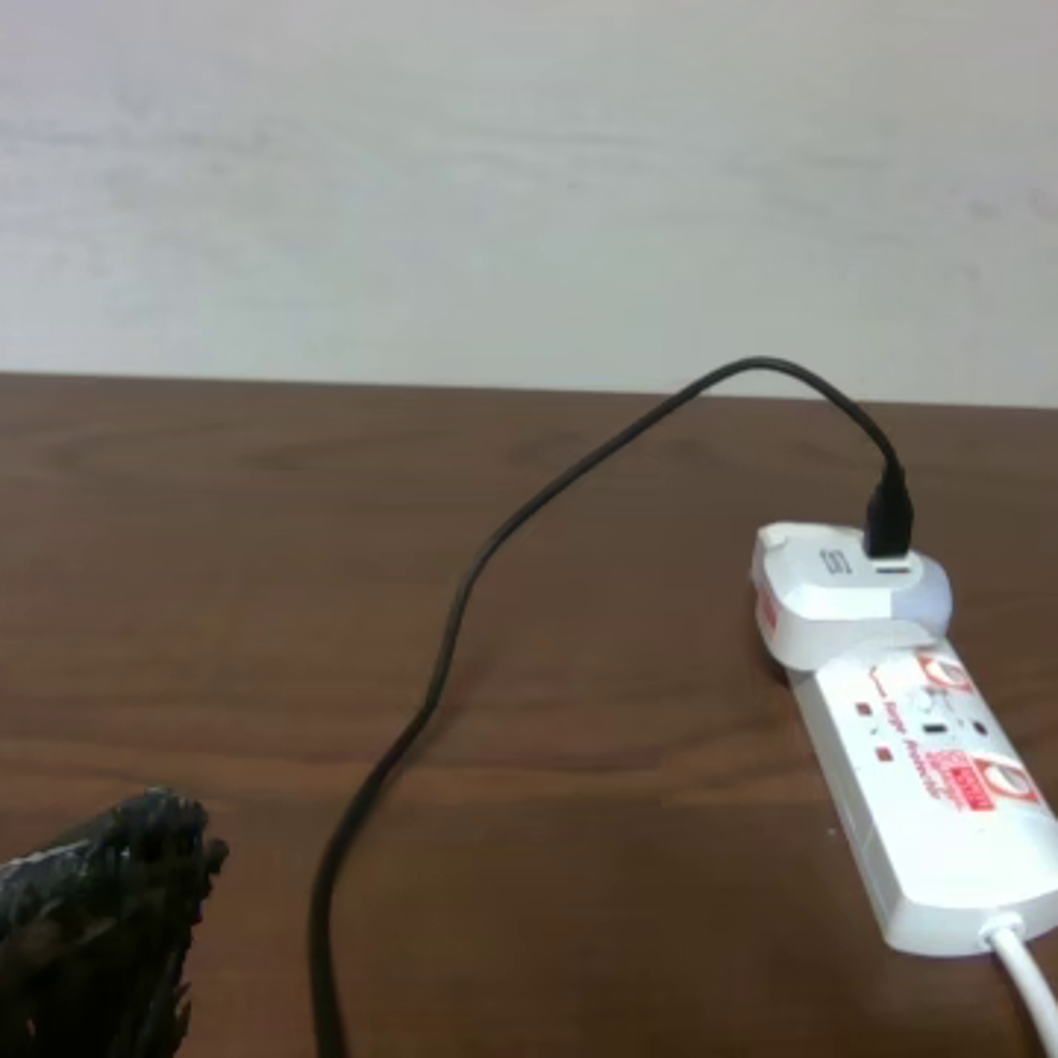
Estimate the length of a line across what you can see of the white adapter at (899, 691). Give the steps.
Real size ≈ 15.3 cm
Opposite edges: (833, 526), (996, 929)
Apparent size = sqrt((996 - 833)^2 + (929 - 526)^2) = 435 px
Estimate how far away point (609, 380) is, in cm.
62.8
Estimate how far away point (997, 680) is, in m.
0.396
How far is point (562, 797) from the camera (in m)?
0.323
